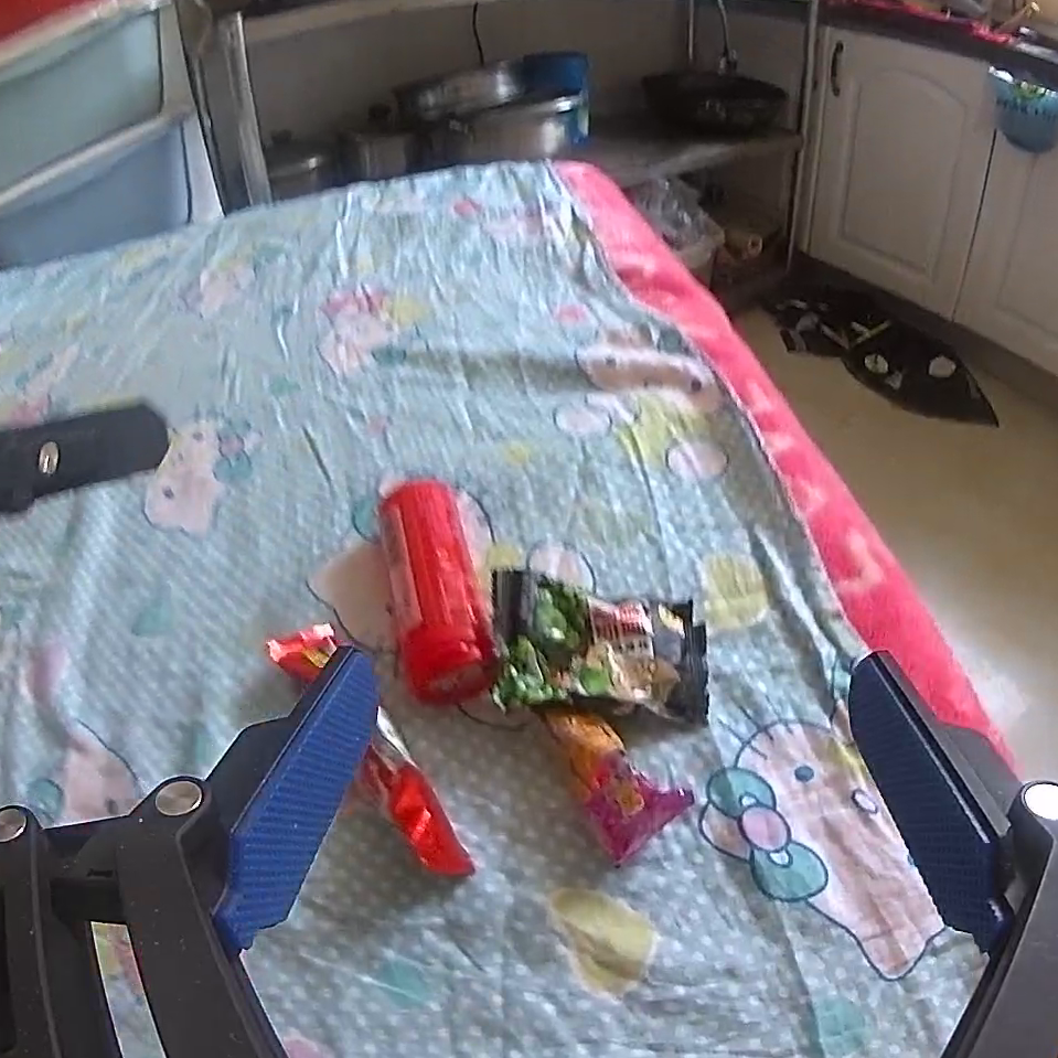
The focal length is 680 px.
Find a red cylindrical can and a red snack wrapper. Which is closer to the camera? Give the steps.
Red cylindrical can: at (435, 602), depth ≈ 23.1 cm
Red snack wrapper: at (399, 779), depth ≈ 18.4 cm
Comparison: 18.4 < 23.1
Answer: red snack wrapper
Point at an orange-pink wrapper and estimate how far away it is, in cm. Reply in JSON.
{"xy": [620, 784], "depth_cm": 18.8}
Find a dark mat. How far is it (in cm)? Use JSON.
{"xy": [896, 360], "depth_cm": 137.8}
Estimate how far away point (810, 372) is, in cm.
137.0
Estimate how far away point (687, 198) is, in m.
1.219
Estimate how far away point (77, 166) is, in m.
0.540
